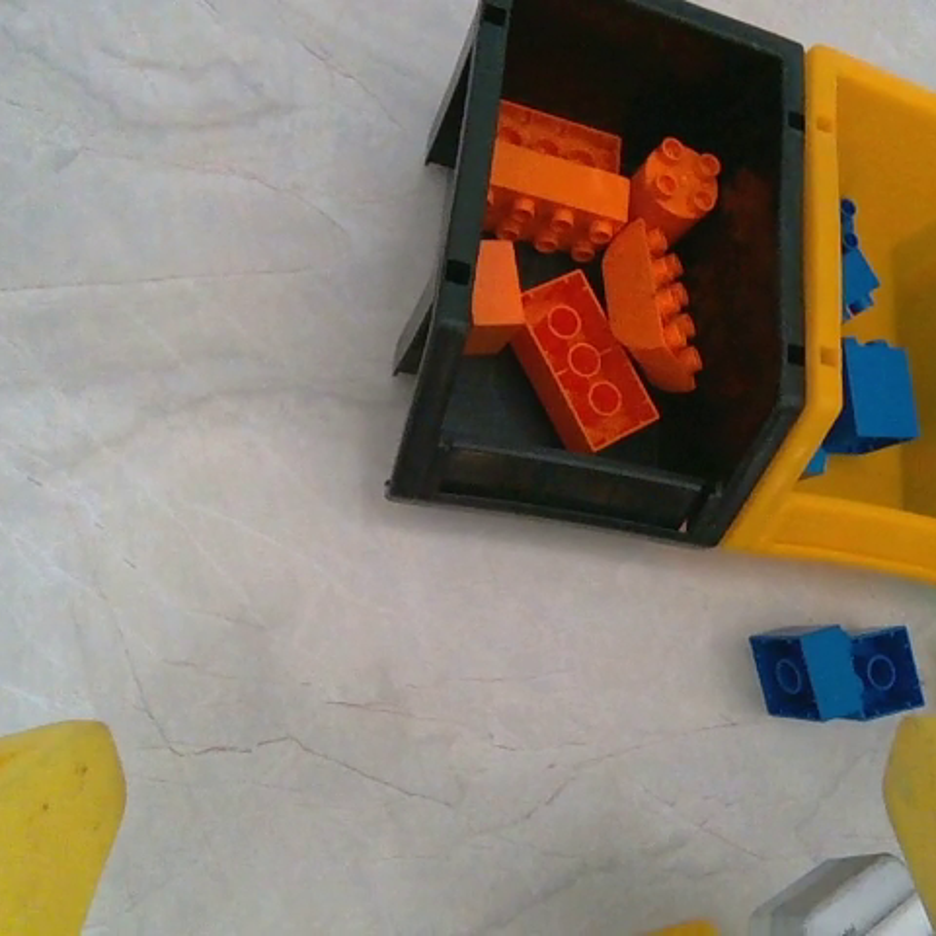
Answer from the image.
Question: Tap the blue lego near (878, 418) on its side farthest from the orange-red lego near (582, 375). Does it scoot right or left as the camera sees it? Answer in JSON.
Answer: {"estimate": "left"}

Question: Should the camera pan right to bring the blue lego near (878, 418) to the centre of the shot? Answer in JSON.
Answer: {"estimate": "yes"}

